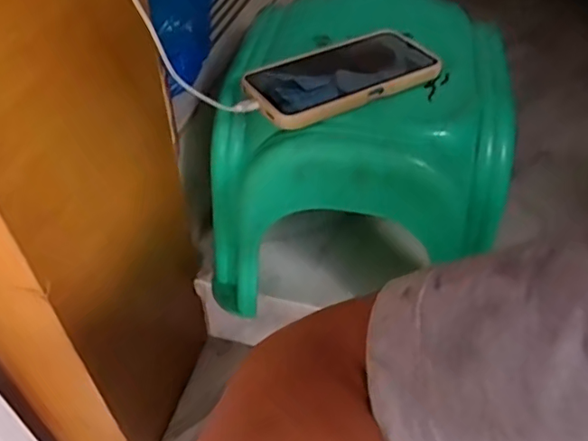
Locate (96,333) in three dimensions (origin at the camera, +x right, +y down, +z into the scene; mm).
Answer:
(-171, 98, 465)

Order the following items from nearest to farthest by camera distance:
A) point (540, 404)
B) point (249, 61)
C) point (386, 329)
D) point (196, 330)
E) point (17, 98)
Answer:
1. point (540, 404)
2. point (386, 329)
3. point (17, 98)
4. point (249, 61)
5. point (196, 330)

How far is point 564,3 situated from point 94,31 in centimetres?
83.7

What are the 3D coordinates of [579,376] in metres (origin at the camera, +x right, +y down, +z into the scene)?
(0.084, 0.046, 0.159)

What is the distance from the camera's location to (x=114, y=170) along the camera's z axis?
40.3 cm

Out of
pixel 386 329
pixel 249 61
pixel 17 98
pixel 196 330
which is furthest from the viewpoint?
pixel 196 330

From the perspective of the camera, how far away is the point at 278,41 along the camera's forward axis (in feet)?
1.659

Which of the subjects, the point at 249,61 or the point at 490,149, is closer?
the point at 490,149

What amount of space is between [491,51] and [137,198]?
340 mm

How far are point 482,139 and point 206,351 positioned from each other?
417 mm

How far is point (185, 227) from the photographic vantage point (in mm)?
569

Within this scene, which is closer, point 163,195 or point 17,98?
point 17,98

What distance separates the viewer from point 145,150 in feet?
1.441

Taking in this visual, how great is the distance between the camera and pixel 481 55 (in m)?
0.483

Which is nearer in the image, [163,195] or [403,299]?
[403,299]

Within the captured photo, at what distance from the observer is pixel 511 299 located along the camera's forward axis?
181 mm

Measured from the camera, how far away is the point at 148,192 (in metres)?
0.466

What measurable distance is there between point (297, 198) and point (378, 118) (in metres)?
0.091

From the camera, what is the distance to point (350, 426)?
0.595ft

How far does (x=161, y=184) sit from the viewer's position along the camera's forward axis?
19.07 inches

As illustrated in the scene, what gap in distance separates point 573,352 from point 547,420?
0.022 metres

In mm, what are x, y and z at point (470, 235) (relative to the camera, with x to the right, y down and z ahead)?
(137, 12, 420)

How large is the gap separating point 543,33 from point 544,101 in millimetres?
318
